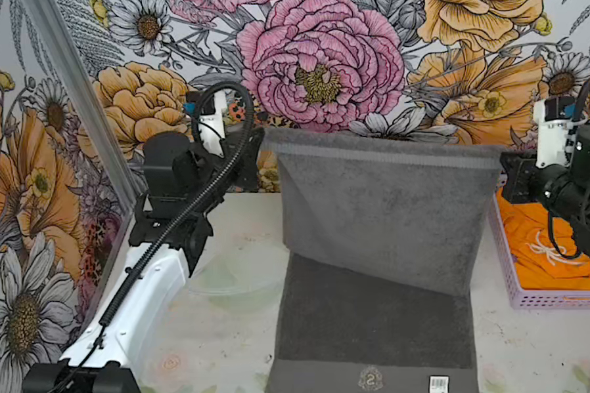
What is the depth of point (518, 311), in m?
1.031
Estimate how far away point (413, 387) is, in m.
0.927
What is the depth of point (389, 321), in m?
1.025
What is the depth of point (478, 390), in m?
0.920
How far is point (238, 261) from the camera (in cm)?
112.1
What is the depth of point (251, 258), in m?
1.121
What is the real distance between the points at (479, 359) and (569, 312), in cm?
22.4
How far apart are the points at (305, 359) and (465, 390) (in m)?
0.301
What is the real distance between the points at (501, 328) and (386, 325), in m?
0.234
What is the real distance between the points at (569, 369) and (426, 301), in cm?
29.9
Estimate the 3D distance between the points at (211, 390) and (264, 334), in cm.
14.4
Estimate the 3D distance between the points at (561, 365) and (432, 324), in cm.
25.3
